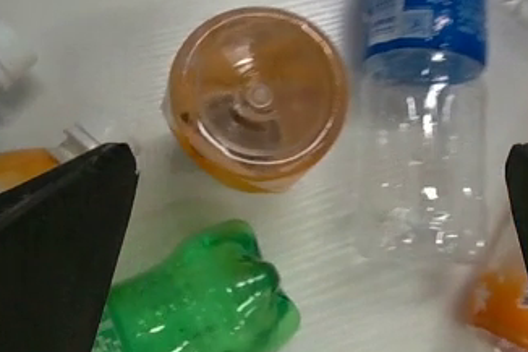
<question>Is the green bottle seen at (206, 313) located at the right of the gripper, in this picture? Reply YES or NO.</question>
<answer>NO.</answer>
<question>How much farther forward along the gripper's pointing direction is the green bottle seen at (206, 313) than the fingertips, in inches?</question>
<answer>~0.3 inches.</answer>
